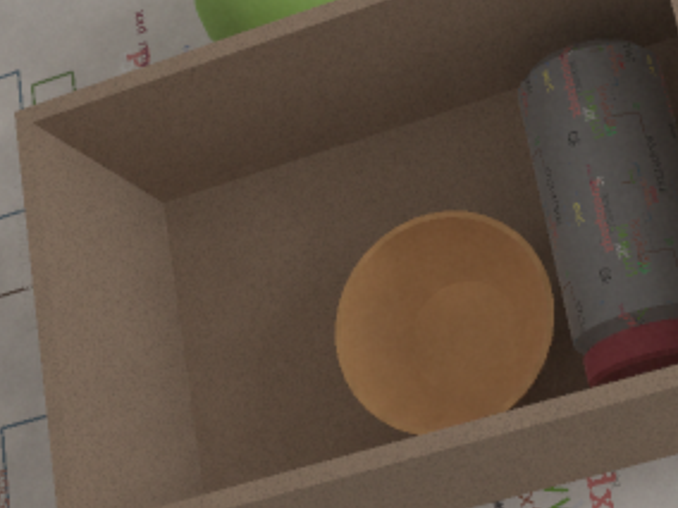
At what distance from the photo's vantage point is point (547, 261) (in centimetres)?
71.7

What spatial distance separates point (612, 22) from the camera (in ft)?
2.297

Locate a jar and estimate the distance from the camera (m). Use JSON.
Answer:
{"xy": [619, 211], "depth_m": 0.640}

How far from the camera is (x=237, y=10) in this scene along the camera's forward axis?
741 millimetres

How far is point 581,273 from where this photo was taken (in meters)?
0.645

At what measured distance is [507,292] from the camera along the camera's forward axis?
715 mm

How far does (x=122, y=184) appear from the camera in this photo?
772 millimetres

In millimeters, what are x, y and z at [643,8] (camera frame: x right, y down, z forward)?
(137, -111, 692)

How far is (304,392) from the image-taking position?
29.44 inches

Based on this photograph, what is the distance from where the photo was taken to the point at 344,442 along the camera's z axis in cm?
73.2

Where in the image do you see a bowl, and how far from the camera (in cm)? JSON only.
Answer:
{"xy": [445, 323], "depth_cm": 72.4}

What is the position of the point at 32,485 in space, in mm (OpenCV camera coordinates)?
(-152, 116, 797)
